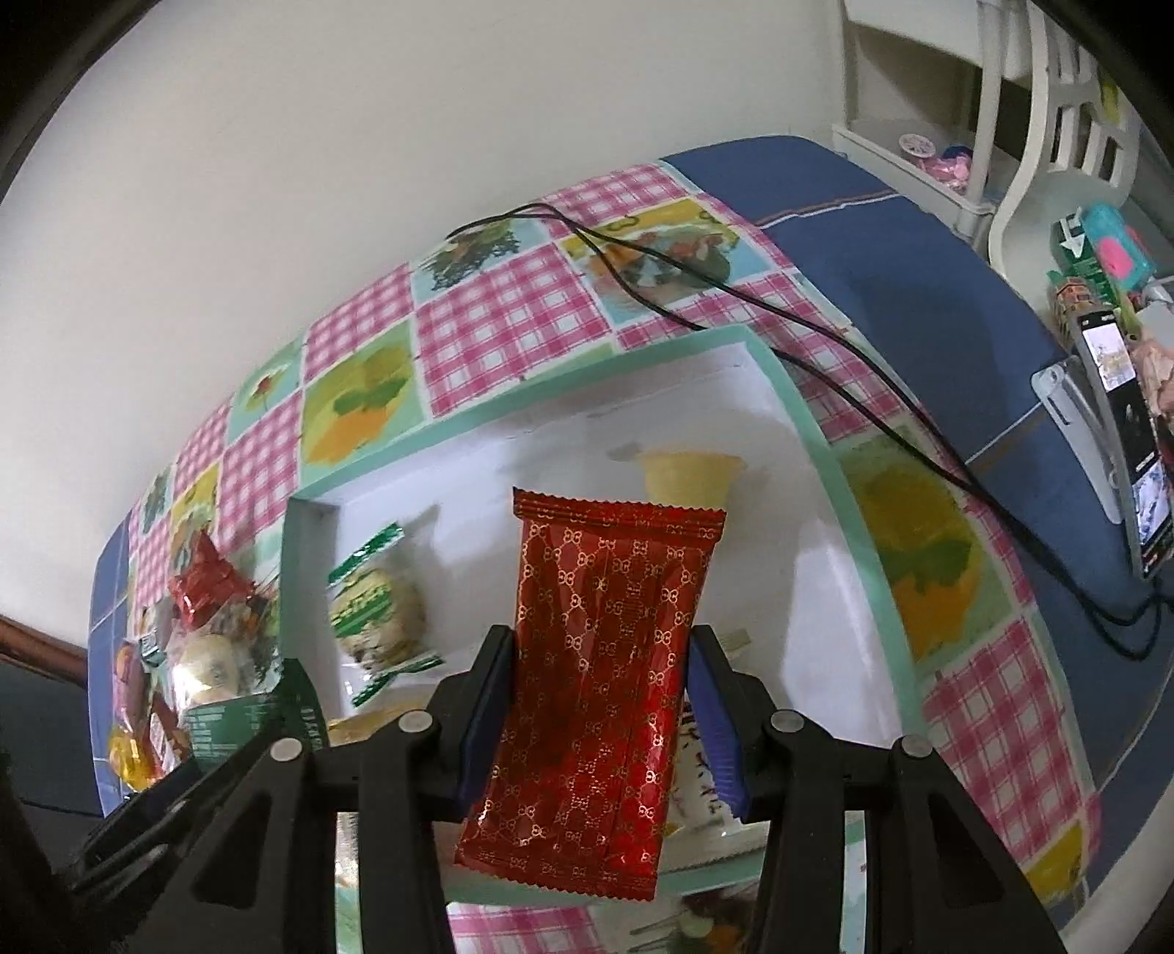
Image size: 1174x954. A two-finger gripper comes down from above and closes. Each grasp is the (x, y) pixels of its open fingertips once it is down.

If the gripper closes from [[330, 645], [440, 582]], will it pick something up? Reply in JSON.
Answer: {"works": true}

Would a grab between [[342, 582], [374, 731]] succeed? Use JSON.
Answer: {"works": false, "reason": "slips"}

